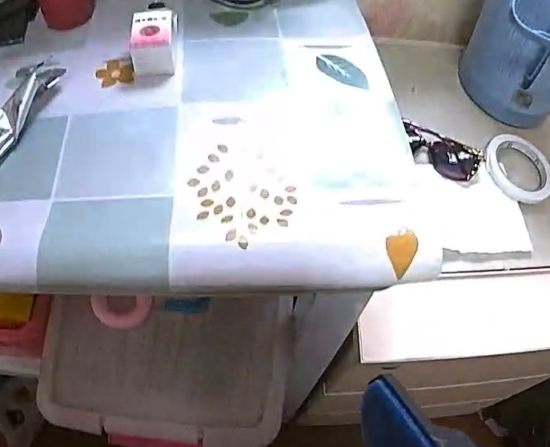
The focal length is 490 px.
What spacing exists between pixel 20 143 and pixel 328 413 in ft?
2.107

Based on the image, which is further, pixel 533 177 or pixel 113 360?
pixel 533 177

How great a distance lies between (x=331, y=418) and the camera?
33.50 inches

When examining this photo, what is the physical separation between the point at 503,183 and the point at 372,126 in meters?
0.251

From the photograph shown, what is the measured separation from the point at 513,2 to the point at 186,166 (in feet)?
1.288

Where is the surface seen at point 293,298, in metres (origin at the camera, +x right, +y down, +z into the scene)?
(0.022, 0.084, 0.562)

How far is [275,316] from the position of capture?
0.543 metres

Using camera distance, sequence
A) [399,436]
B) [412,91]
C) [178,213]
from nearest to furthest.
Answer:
1. [399,436]
2. [178,213]
3. [412,91]

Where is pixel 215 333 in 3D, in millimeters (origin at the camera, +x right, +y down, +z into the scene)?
(-63, 120, 528)

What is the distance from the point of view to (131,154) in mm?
396

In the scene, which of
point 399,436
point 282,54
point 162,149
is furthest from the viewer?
point 282,54

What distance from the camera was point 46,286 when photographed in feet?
1.091

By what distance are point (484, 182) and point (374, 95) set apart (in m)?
0.225

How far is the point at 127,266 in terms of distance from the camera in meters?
0.336

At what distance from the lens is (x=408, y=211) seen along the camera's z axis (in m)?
0.374

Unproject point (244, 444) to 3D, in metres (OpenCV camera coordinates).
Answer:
(-0.024, 0.227, 0.476)

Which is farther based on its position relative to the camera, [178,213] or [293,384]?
[293,384]

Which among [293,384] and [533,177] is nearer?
[533,177]

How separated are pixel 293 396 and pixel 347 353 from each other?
0.846 ft

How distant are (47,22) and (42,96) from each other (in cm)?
12.3

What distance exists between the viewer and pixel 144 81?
0.445 meters

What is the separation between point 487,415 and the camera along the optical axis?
35.34 inches

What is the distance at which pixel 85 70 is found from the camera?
0.453 meters
